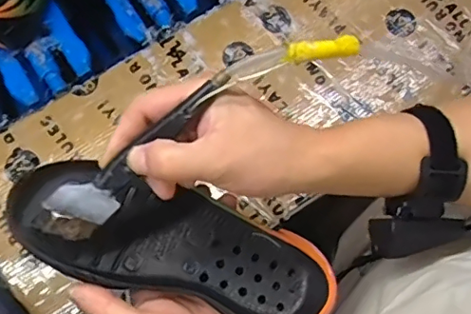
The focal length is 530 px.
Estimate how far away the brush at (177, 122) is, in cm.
33.3
